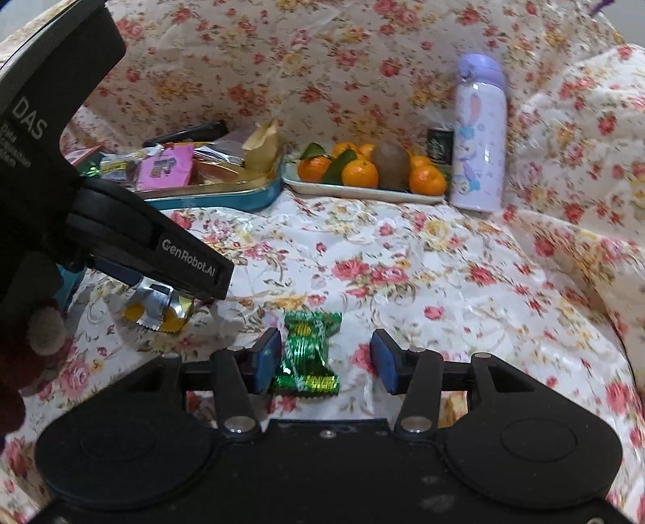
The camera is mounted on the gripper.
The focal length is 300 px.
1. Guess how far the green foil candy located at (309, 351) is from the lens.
148 millimetres.
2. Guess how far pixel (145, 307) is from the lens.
173 millimetres.
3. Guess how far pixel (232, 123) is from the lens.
411 millimetres.
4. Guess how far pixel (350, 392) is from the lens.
141 millimetres.
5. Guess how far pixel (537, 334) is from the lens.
166 millimetres.
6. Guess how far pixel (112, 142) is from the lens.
390 millimetres.
